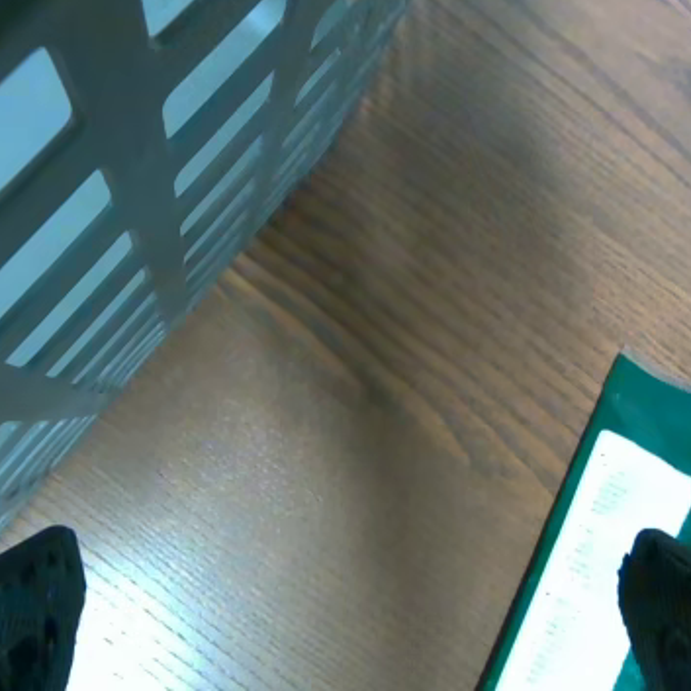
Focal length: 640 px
To nudge the green pack located at (680, 468) with the gripper, which way should the gripper head, left or right, from the camera's view?

Right

Suppose a check flags an error unless the green pack located at (680, 468) sits right of the gripper from the camera's view. Would the check pass?

Yes

